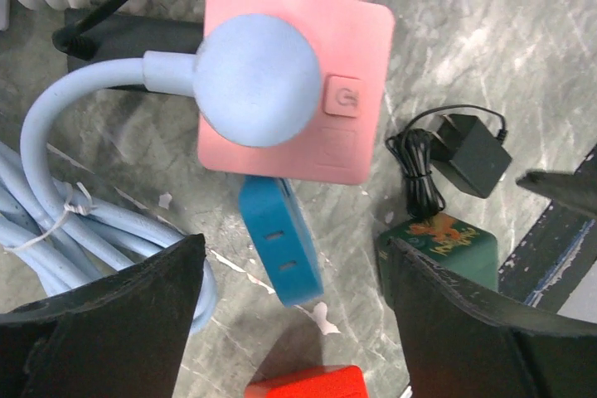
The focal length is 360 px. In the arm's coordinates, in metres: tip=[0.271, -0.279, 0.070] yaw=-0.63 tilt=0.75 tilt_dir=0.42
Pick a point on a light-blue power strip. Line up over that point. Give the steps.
Light-blue power strip: pixel (270, 211)
Where the gripper would land: (295, 243)
Offset right in the picture ≈ -0.015 m
Offset up in the picture ≈ 0.019 m
Picture right, in the arm's axes = (cos(yaw), sin(yaw)) = (cos(-0.63), sin(-0.63)) = (0.808, -0.589)
Picture up, in the arm's axes = (-sin(yaw), cos(yaw)) = (0.589, 0.808)
Move = offset right · picture right + offset up · picture up = -0.015 · (0.808, -0.589) + 0.019 · (0.589, 0.808) = (-0.001, 0.024) m
New position = tip + move = (0.271, -0.279) + (-0.001, 0.024) = (0.270, -0.255) m
Length of the move = √((-0.001)² + 0.024²) = 0.024 m
Already lined up (within 0.02 m)? 0.024 ≥ 0.02, so no
